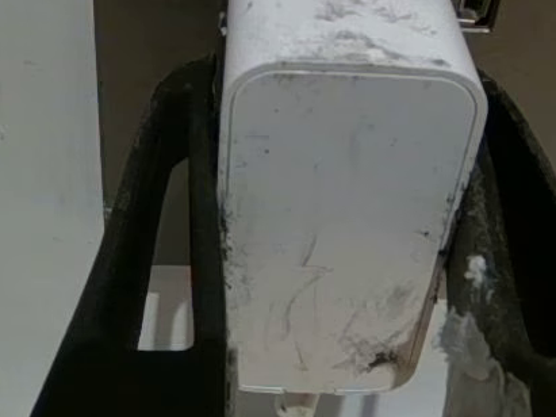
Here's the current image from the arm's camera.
The point at x=156, y=148 lies at roughly 0.110 m from the camera.
Between the point at x=375, y=349 and the point at x=250, y=22, the one that lies farther from the camera is the point at x=375, y=349.
The depth of the white cube adapter at pixel x=346, y=168 is 0.104 m.
The straight-line distance between the point at x=375, y=349 and the white cube adapter at pixel x=346, y=168 is 0.031 m.
The depth of the point at x=380, y=237 is 0.111 m.
The point at x=306, y=332 is at a depth of 0.121 m.
From the camera's viewpoint, the farther of the point at x=386, y=46 and the point at x=192, y=87 is the point at x=192, y=87.
Straight-line distance, the point at x=192, y=87 to the point at x=380, y=237: 0.033 m.
